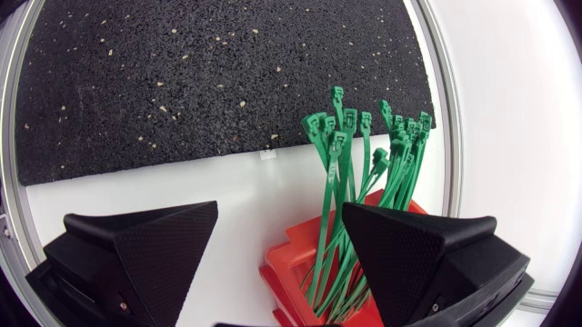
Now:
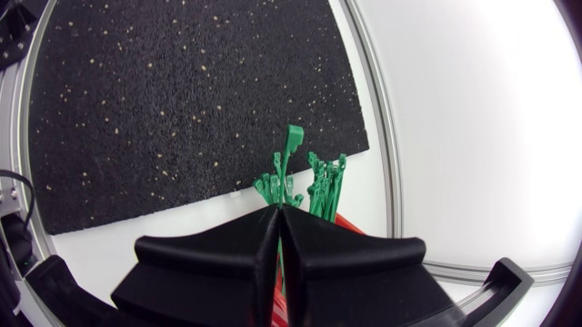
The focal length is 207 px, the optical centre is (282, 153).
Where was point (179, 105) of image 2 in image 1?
[199, 23]
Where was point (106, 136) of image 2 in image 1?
[97, 60]
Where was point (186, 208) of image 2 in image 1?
[190, 167]
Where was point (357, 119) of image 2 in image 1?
[425, 88]
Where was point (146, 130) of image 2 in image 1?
[148, 50]
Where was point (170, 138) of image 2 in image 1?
[179, 62]
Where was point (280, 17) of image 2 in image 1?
out of view
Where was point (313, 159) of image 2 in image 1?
[387, 111]
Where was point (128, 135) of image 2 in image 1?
[123, 57]
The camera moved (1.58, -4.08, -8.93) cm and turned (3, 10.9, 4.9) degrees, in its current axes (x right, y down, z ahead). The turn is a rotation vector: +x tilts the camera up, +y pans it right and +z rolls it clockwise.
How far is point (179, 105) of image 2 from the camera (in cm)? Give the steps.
Same point in image 1: (199, 23)
Lens distortion: too large to triangulate
Estimated depth: about 22.1 cm
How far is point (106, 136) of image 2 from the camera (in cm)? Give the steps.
Same point in image 1: (97, 60)
Lens distortion: too large to triangulate
Estimated depth: about 16.8 cm
